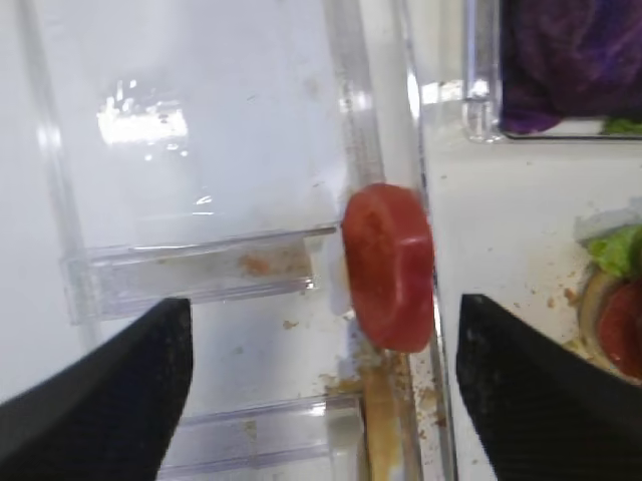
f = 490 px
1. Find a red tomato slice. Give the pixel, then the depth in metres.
(388, 265), 0.230m
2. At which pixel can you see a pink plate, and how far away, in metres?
not found
